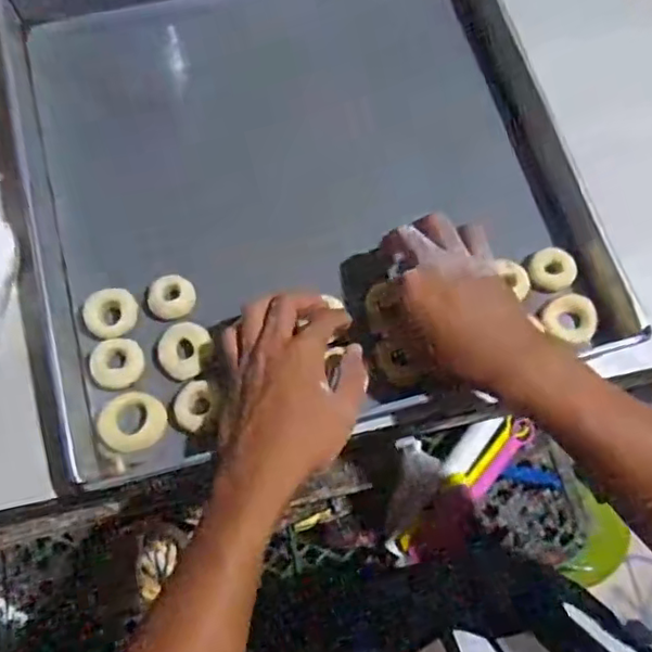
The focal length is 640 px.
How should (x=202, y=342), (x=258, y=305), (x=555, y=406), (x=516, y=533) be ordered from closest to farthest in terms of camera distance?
(x=555, y=406)
(x=258, y=305)
(x=202, y=342)
(x=516, y=533)

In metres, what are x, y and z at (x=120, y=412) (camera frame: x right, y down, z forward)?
(-0.168, 0.071, 0.523)

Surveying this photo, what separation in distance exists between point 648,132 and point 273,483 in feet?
1.683

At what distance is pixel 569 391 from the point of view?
424 mm

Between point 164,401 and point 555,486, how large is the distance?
1.329ft

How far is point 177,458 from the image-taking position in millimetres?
516

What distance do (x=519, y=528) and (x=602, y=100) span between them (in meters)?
0.452

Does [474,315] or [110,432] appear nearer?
[474,315]

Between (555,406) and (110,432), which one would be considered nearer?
(555,406)

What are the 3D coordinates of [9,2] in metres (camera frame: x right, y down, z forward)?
(-0.298, -0.304, 0.604)

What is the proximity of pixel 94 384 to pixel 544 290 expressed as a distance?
0.391 m

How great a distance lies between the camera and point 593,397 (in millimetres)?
421

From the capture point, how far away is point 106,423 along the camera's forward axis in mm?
518

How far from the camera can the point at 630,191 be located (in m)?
0.666

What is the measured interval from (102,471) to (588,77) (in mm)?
604

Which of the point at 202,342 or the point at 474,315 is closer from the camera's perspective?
the point at 474,315

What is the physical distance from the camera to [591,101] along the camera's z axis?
0.665 m

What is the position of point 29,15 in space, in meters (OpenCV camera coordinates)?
(-0.281, -0.294, 0.610)

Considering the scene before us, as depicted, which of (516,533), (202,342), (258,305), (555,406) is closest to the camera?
(555,406)

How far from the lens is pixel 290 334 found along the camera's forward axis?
46.7 centimetres

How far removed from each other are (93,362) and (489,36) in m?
0.484

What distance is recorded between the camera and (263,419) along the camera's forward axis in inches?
17.57

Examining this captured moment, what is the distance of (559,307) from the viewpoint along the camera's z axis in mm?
554
